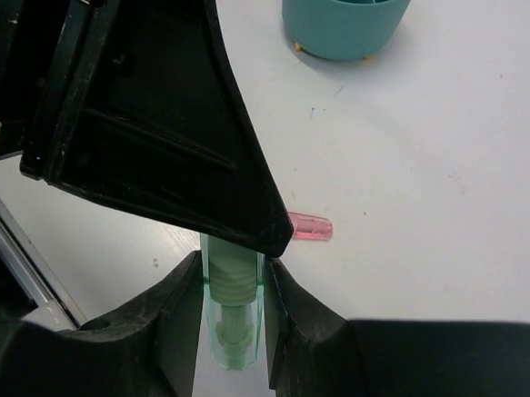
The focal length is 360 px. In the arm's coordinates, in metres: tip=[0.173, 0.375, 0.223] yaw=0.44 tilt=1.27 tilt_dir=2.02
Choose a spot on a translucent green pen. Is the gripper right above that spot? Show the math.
Translucent green pen: pixel (235, 327)
Going straight down, the gripper lands at: (233, 261)
Offset right in the picture ≈ 0.000 m
Offset up in the picture ≈ -0.024 m
Picture right, in the arm's axes = (cos(yaw), sin(yaw)) = (cos(0.44), sin(0.44)) = (0.905, 0.426)
Picture up, in the arm's axes = (-sin(yaw), cos(yaw)) = (-0.426, 0.905)
Move = offset right × picture right + offset up × picture up = 0.000 × (0.905, 0.426) + (-0.024) × (-0.426, 0.905) = (0.010, -0.022) m
New position = tip + move = (0.173, 0.375) + (0.010, -0.022) = (0.183, 0.353) m
Length of the move = √(0.010² + (-0.022)²) = 0.024 m
Lined up (within 0.02 m)? 0.024 ≥ 0.02, so no
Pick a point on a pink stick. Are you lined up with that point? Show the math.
Pink stick: pixel (311, 226)
Going straight down, the gripper lands at: (233, 261)
Offset right in the picture ≈ 0.064 m
Offset up in the picture ≈ 0.091 m
Picture right, in the arm's axes = (cos(yaw), sin(yaw)) = (cos(0.44), sin(0.44)) = (0.905, 0.426)
Picture up, in the arm's axes = (-sin(yaw), cos(yaw)) = (-0.426, 0.905)
Move = offset right × picture right + offset up × picture up = 0.064 × (0.905, 0.426) + 0.091 × (-0.426, 0.905) = (0.019, 0.110) m
New position = tip + move = (0.173, 0.375) + (0.019, 0.110) = (0.192, 0.485) m
Length of the move = √(0.019² + 0.110²) = 0.112 m
Lined up (within 0.02 m)? 0.112 ≥ 0.02, so no
